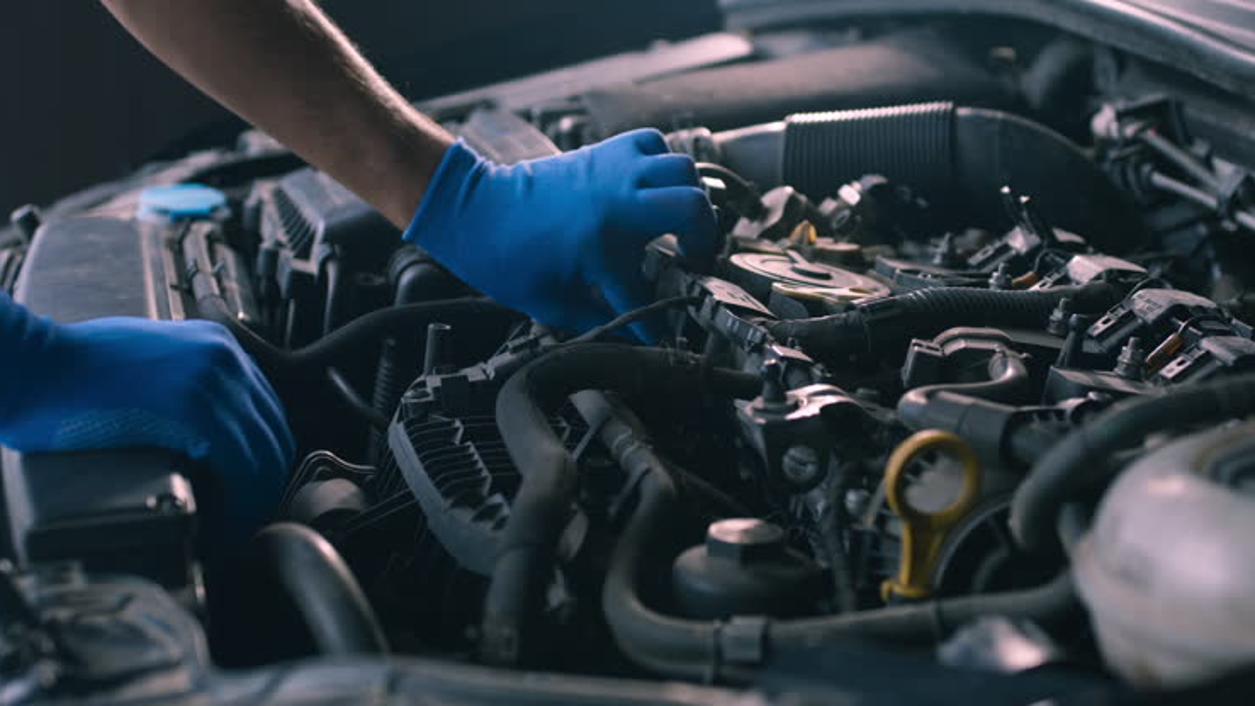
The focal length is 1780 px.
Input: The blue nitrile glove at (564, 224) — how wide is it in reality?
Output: 81 mm
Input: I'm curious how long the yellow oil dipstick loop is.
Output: 57 mm
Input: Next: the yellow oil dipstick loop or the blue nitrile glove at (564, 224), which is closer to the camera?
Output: the yellow oil dipstick loop
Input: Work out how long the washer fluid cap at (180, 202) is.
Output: 57 mm
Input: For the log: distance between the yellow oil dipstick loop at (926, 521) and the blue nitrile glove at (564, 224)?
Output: 288 mm
